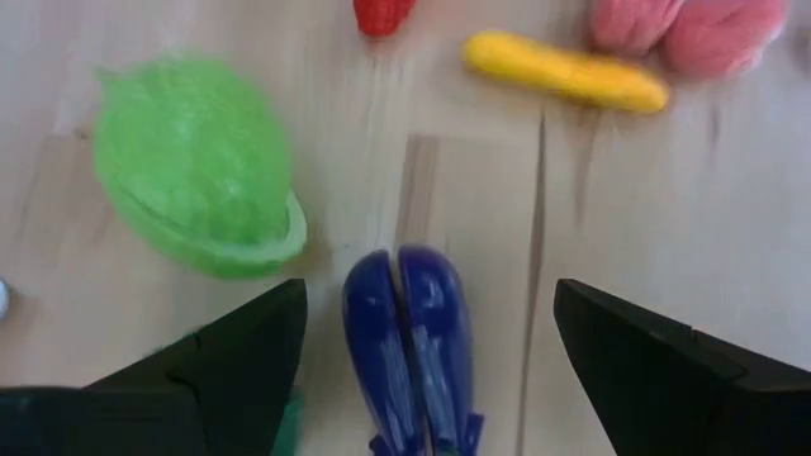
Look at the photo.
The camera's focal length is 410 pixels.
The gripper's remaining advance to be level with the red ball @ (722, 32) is 3.4 centimeters.
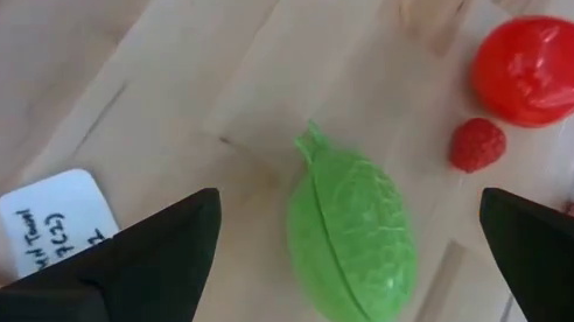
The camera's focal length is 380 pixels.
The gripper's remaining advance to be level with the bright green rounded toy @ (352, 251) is 1.0 centimeters.
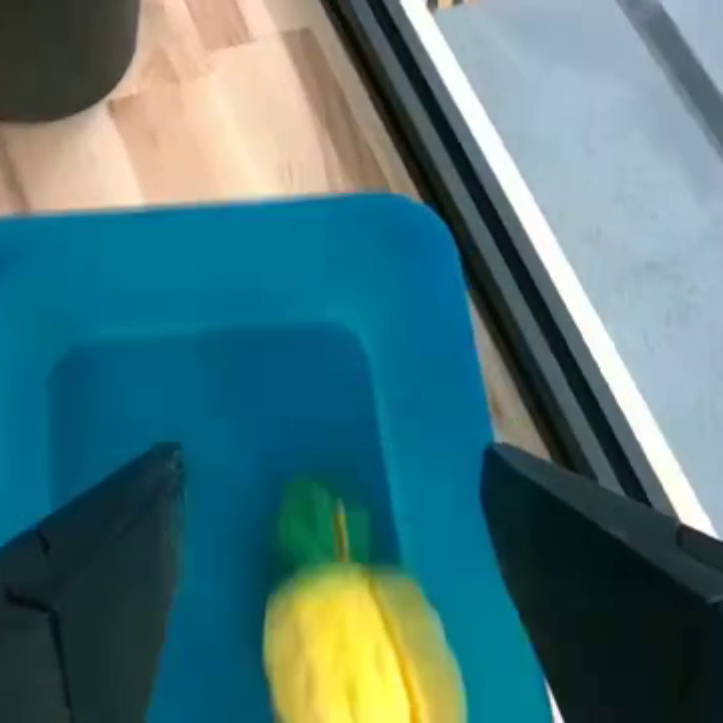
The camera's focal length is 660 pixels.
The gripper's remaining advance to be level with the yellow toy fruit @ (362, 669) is 2.0 centimeters.
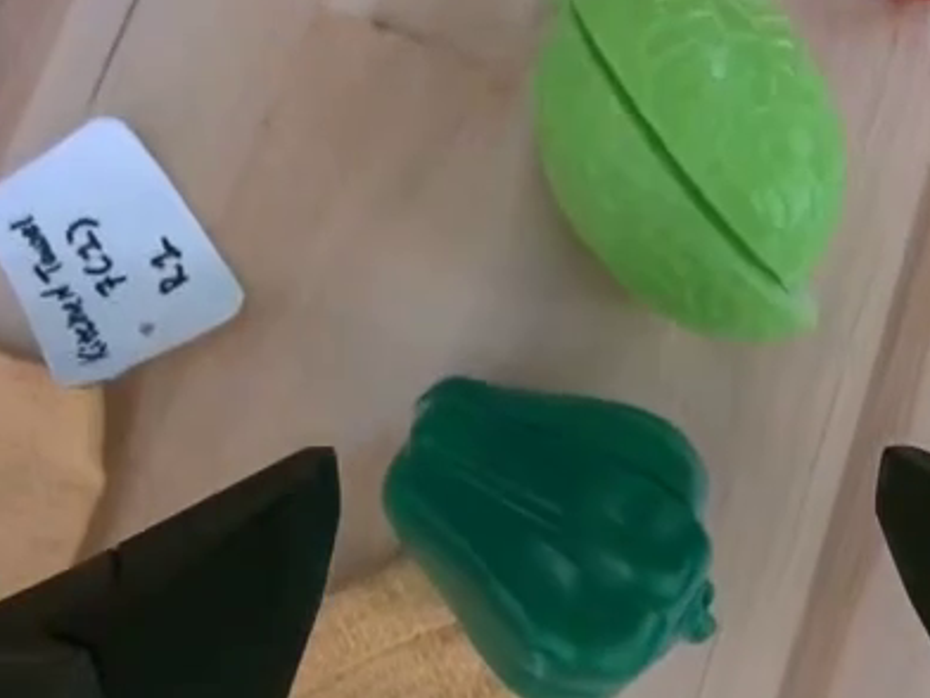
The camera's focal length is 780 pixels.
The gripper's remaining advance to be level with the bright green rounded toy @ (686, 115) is 2.1 centimeters.
